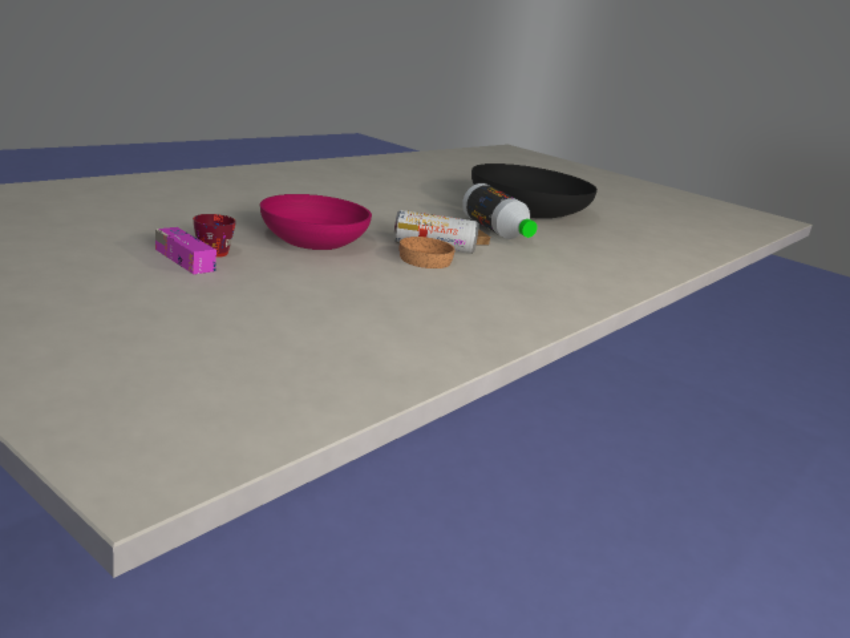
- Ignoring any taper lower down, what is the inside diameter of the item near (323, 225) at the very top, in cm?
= 16.4
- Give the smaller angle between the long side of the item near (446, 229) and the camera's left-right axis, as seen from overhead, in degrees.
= 4
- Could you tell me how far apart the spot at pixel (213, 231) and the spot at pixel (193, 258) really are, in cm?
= 7.1
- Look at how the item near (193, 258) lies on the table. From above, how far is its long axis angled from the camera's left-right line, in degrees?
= 46
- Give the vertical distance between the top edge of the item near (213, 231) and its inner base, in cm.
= 4.6
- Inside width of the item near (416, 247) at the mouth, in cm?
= 8.1
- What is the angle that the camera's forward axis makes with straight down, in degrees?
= 68
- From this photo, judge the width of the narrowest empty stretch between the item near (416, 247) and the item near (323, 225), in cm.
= 5.4
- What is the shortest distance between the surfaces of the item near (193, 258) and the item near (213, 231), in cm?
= 0.9
